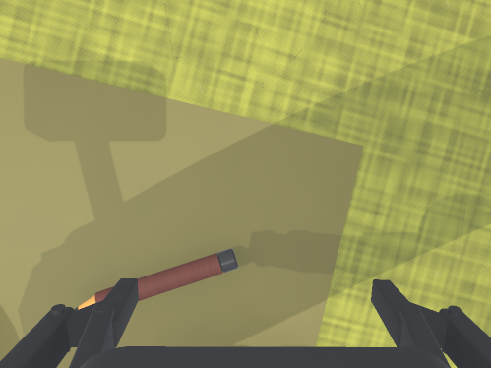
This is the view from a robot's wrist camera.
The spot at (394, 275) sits 0.12 m from the gripper's fingertips.
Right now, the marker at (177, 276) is 0.07 m from the gripper tips.
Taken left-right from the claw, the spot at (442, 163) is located 0.11 m to the right.
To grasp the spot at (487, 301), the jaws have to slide right.
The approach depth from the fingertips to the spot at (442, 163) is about 0.09 m.
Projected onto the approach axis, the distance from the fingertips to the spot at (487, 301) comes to 0.08 m.
